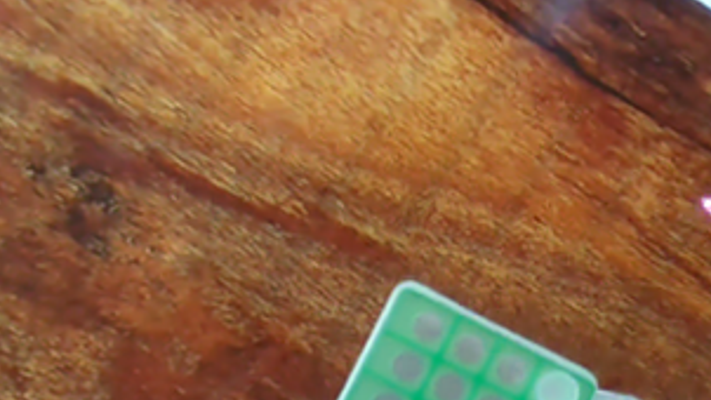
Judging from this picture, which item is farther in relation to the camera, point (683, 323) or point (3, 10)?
point (3, 10)

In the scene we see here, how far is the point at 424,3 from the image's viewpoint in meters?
0.552

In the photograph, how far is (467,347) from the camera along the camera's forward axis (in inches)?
15.53

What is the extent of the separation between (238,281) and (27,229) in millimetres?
106

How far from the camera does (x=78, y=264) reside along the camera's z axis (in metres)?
0.540

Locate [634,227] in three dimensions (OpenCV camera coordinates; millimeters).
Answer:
(142, 13, 532)

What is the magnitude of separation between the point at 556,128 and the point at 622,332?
0.360 feet

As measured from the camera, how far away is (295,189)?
1.775 feet

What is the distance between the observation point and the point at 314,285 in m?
0.534

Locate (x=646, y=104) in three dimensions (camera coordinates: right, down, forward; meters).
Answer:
(0.149, -0.049, 0.540)

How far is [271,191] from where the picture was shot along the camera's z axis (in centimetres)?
54.1

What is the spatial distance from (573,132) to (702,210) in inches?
3.05

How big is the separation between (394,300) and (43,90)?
0.243m

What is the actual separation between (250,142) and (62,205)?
3.81 inches

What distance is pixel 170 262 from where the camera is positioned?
539mm

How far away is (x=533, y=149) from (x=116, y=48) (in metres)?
0.214

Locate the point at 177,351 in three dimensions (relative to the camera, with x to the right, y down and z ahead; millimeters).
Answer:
(-87, 75, 532)

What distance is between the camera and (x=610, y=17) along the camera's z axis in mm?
547

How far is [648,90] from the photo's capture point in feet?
1.775
